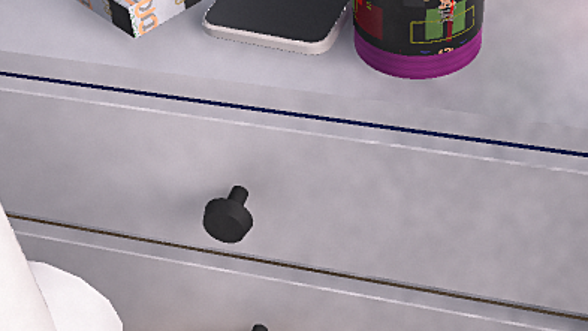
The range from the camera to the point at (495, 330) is 0.59 meters.
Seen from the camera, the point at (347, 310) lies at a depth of 0.62 meters.
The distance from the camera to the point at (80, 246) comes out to 0.65 meters.
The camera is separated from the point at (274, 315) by 0.64 meters.
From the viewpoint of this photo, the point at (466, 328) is 0.60 meters away.
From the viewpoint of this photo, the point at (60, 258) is 0.67 meters away.
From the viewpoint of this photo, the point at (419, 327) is 0.61 meters away.
